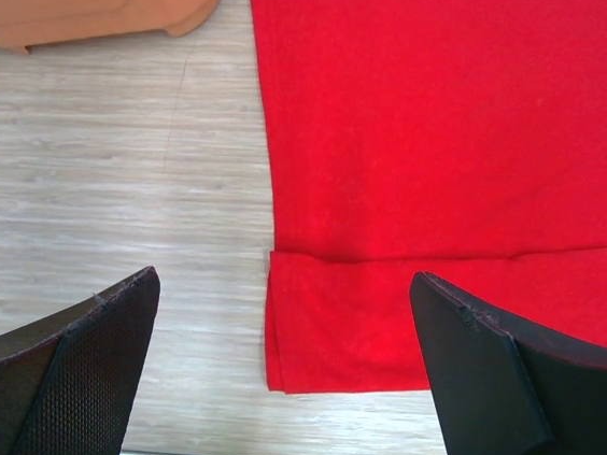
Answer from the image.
<question>whats closer to the camera the point at (19, 366) or the point at (320, 34)
Reply in plain English.</question>
<answer>The point at (19, 366) is nearer.</answer>
<question>At what distance from the camera does the point at (132, 107) appear? Reply in plain English.</question>
<answer>The depth is 14.4 inches.</answer>
<question>So how far away from us is the point at (335, 251) in this picture? Reply in plain English.</question>
<answer>13.7 inches, roughly.</answer>
<question>Let me know the depth of the point at (203, 436). Reply in plain English.</question>
<answer>Maybe 13.4 inches.</answer>
<question>What distance is the point at (589, 75) from the camera at? Reply in plain English.</question>
<answer>It's about 13.8 inches away.</answer>
